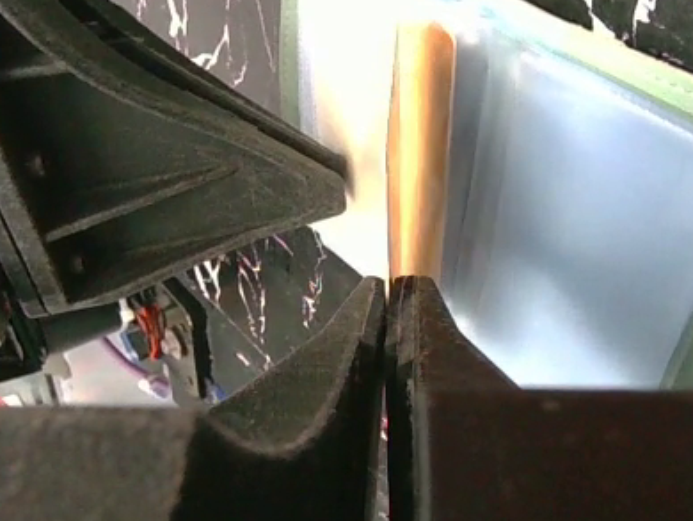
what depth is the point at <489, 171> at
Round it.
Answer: I'd say 16 cm.
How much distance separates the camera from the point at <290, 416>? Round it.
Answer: About 8 cm.
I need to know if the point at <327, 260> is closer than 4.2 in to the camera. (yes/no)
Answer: No.
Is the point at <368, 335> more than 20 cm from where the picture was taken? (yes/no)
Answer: No.
